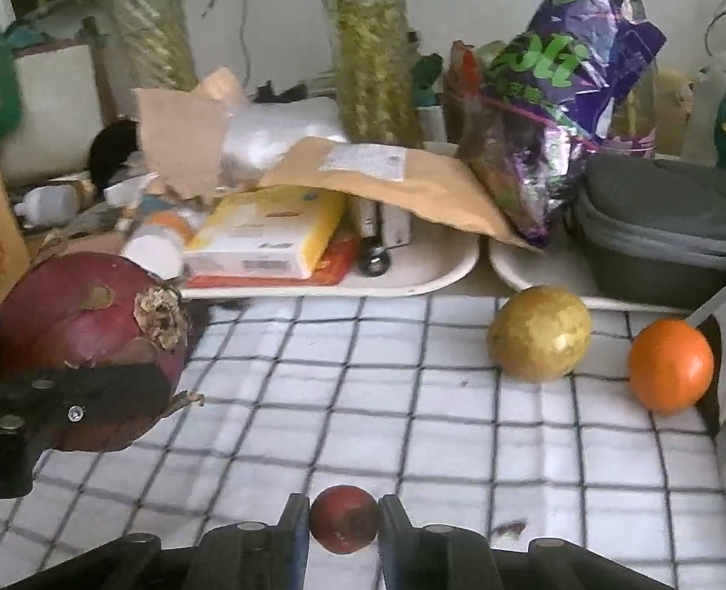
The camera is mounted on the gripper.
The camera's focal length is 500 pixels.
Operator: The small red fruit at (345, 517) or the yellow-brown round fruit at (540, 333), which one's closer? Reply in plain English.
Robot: The small red fruit sits closer.
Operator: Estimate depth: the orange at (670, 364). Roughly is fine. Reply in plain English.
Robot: Roughly 228 millimeters from the viewpoint.
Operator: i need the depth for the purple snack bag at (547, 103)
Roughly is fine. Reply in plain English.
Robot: It's about 328 millimeters away.
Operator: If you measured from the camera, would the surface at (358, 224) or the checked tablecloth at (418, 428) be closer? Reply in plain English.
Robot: I'd say the checked tablecloth at (418, 428).
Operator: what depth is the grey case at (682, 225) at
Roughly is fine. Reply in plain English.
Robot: Estimated at 263 millimeters.
